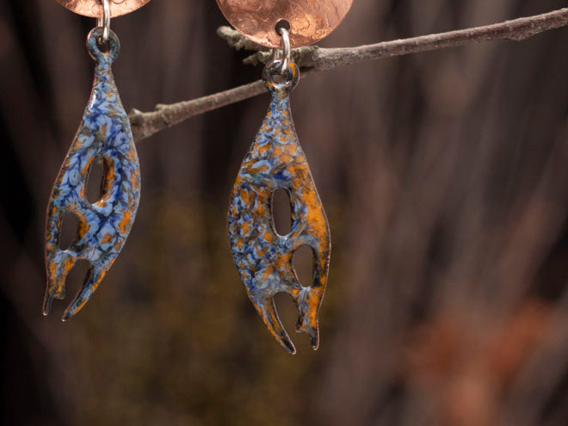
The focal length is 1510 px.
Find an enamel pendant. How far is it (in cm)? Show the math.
Position in the image: (114, 187)
Edge pixels: (67, 318), (116, 37)
Size in pixels = √((116 − 67)² + (318 − 37)²) = 285 px
True size ≈ 3.6 cm
Distance = focal length × true size / size in pixels = 1510 × 3.6 / 285 = 19.1 cm
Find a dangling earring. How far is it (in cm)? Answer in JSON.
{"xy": [280, 14], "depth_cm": 20.0}
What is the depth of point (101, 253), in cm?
19.2
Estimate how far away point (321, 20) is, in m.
0.20
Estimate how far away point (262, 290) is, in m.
0.20
